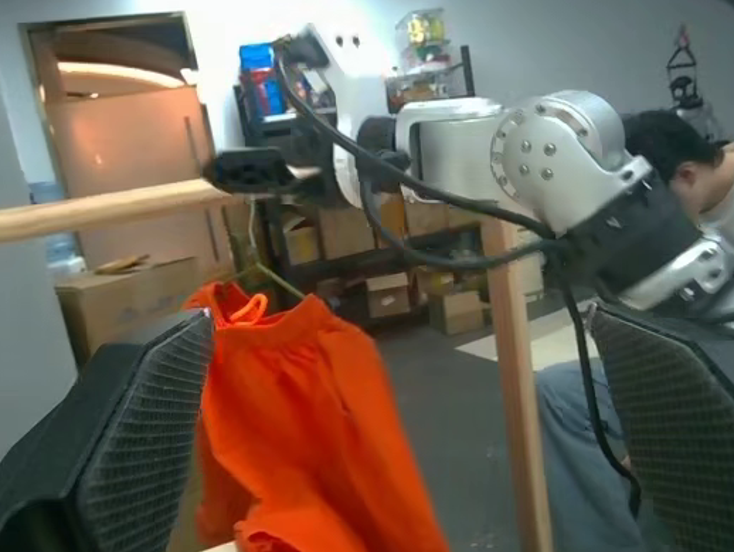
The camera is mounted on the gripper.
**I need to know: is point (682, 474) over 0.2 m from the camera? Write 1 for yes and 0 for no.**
0

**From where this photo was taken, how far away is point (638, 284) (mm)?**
Point (638, 284) sits about 262 mm away.

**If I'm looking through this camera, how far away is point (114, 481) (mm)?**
About 64 mm.

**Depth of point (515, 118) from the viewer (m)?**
Somewhere near 0.272 m.

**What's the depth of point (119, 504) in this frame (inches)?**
Looks like 2.6 in.

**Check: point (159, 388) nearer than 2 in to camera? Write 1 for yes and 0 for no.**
0

